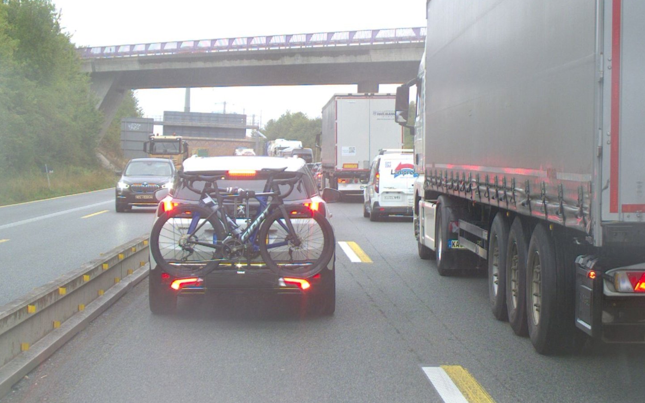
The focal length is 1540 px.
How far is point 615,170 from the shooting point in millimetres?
9138

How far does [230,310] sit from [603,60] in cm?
544

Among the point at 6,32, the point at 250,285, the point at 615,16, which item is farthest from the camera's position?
the point at 6,32

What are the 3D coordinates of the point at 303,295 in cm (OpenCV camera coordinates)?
(-17, 83, 1360)

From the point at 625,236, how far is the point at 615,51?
1.09 m

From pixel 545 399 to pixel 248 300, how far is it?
462 cm

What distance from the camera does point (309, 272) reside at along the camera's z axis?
13.8m

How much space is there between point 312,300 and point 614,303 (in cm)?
471

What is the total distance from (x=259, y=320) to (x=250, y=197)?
1.11m

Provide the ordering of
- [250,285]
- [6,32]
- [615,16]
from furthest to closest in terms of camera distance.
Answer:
[6,32], [250,285], [615,16]

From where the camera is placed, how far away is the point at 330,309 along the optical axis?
1466 cm

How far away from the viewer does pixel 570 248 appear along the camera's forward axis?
923 centimetres

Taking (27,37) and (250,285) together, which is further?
(27,37)

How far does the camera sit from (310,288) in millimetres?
13629

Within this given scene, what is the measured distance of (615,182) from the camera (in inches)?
362

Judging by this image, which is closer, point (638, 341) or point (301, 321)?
point (638, 341)

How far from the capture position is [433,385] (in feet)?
34.4

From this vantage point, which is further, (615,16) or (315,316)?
(315,316)

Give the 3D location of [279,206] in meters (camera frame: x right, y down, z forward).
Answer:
(-0.39, 0.04, 13.86)

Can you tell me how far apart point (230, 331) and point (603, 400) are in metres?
5.08

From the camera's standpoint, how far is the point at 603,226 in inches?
362

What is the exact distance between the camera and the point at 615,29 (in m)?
9.13

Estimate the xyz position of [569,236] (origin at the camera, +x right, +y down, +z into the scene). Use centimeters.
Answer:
(148, 21, 923)
